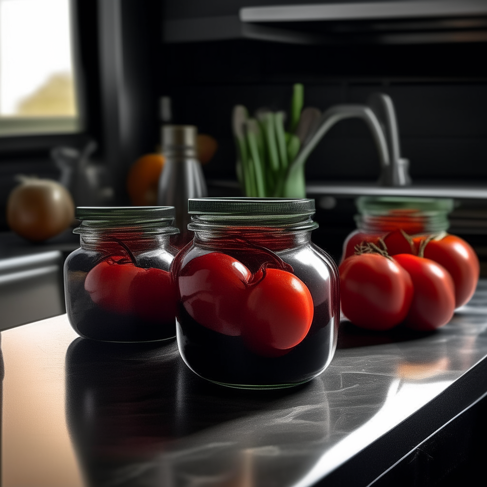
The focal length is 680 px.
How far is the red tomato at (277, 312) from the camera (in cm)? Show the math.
Edges: (275, 269), (275, 357)
Actual size: about 7.4 cm
Apparent size = 357 - 269 = 88 px
Distance from the camera = focal length * actual size / apparent size = 680 * 7.4 / 88 = 57.2 cm
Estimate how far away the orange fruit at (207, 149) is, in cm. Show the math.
Edges: (204, 134), (204, 164)
Actual size: about 11.2 cm
Apparent size = 164 - 134 = 30 px
Distance from the camera = focal length * actual size / apparent size = 680 * 11.2 / 30 = 253.9 cm
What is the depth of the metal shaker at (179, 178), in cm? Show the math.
Edges: (186, 124), (180, 246)
Actual size: about 25.9 cm
Apparent size = sqrt((186 - 180)^2 + (246 - 124)^2) = 122 px
Distance from the camera = focal length * actual size / apparent size = 680 * 25.9 / 122 = 144.4 cm
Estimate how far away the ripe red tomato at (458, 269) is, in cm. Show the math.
Edges: (430, 239), (468, 300)
Actual size: about 9.5 cm
Apparent size = sqrt((468 - 430)^2 + (300 - 239)^2) = 72 px
Distance from the camera = focal length * actual size / apparent size = 680 * 9.5 / 72 = 89.7 cm
